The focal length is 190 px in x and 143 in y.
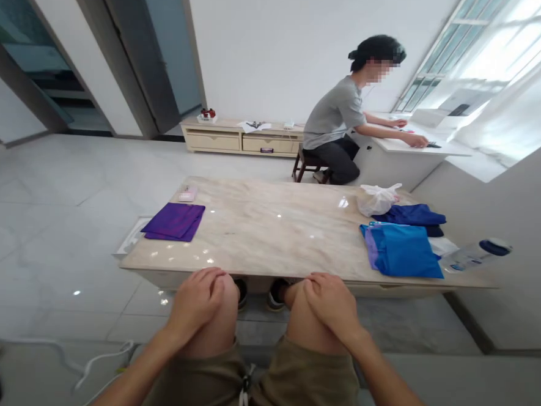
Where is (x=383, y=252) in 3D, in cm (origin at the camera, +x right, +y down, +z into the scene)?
(41.5, 23.9, 70.9)

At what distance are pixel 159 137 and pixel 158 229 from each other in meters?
2.924

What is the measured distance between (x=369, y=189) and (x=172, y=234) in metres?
0.880

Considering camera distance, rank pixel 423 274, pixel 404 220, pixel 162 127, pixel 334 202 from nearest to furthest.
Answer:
pixel 423 274
pixel 404 220
pixel 334 202
pixel 162 127

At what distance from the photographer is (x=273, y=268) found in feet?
2.185

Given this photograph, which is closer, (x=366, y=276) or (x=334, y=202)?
(x=366, y=276)

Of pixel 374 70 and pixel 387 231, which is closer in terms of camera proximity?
pixel 387 231

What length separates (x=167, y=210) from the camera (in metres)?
0.850

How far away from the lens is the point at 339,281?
0.429 meters

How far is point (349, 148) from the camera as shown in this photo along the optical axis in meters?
1.535

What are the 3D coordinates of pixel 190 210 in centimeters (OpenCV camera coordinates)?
(-36.9, 4.2, 86.8)

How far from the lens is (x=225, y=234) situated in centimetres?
78.8

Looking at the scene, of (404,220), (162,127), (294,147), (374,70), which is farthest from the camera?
(162,127)

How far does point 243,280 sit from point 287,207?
49.5cm

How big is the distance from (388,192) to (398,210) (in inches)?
5.18

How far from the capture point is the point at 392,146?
1159mm

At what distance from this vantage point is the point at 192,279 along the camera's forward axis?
405 millimetres

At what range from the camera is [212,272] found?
1.406ft

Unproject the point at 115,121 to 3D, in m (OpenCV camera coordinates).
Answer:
(-2.038, -1.424, 2.443)

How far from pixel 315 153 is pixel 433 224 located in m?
0.965

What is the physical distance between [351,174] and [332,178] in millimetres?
220

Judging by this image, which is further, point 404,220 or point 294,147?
point 294,147

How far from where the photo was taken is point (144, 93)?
2.300 m
